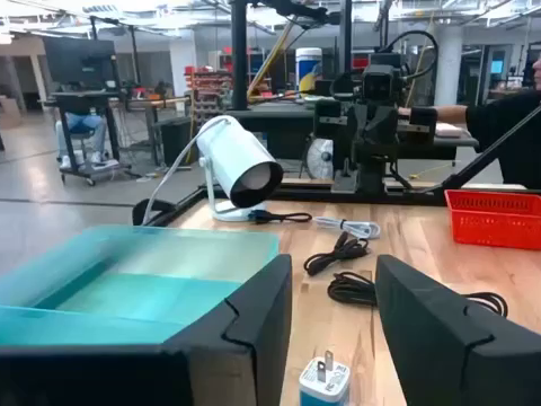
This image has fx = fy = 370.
the spot at (461, 299) vs the spot at (346, 184) farther: the spot at (346, 184)
depth to the spot at (442, 302): 0.071 m
measured distance the spot at (346, 184) to the spot at (134, 327): 0.595 m
greater camera distance (the spot at (126, 302), the spot at (269, 159)): the spot at (269, 159)
straight-line distance the spot at (461, 299) to the spot at (442, 302): 0.005 m
